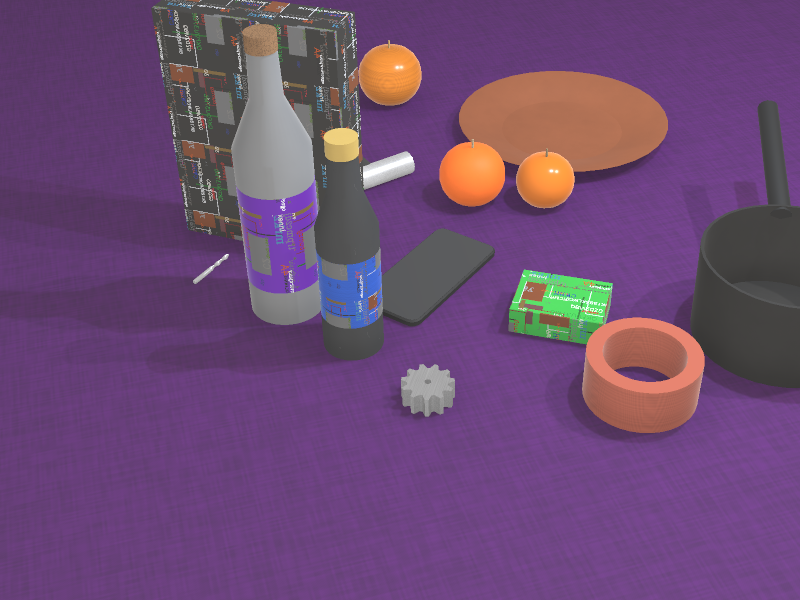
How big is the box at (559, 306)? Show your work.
Actual size ≈ 9.4 cm
Opposite edges: (513, 299), (607, 315)
Apparent size = √((607 - 513)² + (315 - 299)²) = 95 px
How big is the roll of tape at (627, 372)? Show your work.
Actual size ≈ 10.2 cm
Opposite edges: (584, 367), (700, 383)
Apparent size = √((700 - 584)² + (383 - 367)²) = 117 px
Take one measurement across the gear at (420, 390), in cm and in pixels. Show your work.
Actual size ≈ 4.8 cm
Opposite edges: (401, 390), (454, 390)
Apparent size = 454 - 401 = 53 px
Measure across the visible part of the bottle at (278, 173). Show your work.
Actual size ≈ 7.4 cm
Opposite edges: (235, 179), (313, 169)
Apparent size = √((313 - 235)² + (179 - 169)²) = 79 px
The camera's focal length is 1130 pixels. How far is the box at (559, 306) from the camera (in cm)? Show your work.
Depth = focal length · actual size / apparent size = 1130 · 9.4 / 95 = 111.8 cm
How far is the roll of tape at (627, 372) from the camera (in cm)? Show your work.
Depth = focal length · actual size / apparent size = 1130 · 10.2 / 117 = 98.5 cm
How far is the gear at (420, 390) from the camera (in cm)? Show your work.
Depth = focal length · actual size / apparent size = 1130 · 4.8 / 53 = 102.3 cm
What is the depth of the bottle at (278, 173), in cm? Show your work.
Depth = focal length · actual size / apparent size = 1130 · 7.4 / 79 = 105.8 cm
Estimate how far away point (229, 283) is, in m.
1.207
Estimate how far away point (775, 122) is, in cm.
121.4
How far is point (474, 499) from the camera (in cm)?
95.6
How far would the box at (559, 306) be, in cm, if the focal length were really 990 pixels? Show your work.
Depth = focal length · actual size / apparent size = 990 · 9.4 / 95 = 98.0 cm
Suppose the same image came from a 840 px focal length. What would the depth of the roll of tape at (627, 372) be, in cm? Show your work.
Depth = focal length · actual size / apparent size = 840 · 10.2 / 117 = 73.2 cm
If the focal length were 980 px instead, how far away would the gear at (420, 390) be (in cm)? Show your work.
Depth = focal length · actual size / apparent size = 980 · 4.8 / 53 = 88.8 cm
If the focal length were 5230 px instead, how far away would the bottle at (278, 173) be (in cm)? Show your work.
Depth = focal length · actual size / apparent size = 5230 · 7.4 / 79 = 489.9 cm
